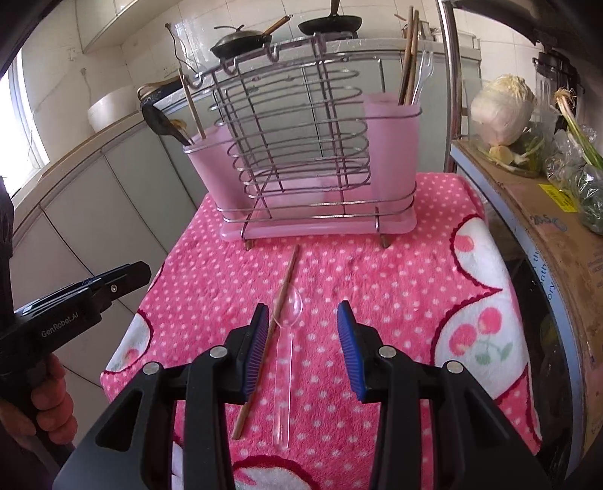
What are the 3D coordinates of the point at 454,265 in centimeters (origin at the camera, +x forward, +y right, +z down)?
(23.5, 18.1, 2.0)

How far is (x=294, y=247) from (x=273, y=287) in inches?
2.63

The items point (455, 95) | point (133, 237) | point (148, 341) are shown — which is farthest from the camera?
point (133, 237)

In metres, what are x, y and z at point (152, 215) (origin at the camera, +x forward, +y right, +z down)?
(0.934, -0.717, -0.154)

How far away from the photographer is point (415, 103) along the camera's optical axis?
0.172 metres

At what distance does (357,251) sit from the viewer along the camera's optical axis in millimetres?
284

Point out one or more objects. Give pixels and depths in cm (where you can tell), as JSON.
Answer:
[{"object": "single wooden chopstick", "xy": [281, 302], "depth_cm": 25.6}, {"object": "pink polka-dot cloth", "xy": [377, 286], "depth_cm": 24.4}, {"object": "clear plastic spoon", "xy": [288, 339]}, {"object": "wire utensil rack", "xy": [297, 150]}]

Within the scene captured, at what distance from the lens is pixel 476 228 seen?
249 mm

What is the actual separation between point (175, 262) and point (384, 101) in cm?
37.4

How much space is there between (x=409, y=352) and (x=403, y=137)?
202 millimetres

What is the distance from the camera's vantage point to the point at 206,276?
0.314m

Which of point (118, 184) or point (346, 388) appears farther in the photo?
point (118, 184)

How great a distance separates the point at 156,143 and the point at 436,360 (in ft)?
4.346

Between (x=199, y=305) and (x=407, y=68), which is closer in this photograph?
(x=407, y=68)

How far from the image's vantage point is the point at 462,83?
29.2 cm

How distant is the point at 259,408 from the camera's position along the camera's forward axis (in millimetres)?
176

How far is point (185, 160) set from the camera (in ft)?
3.480

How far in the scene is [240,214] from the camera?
1.036 ft
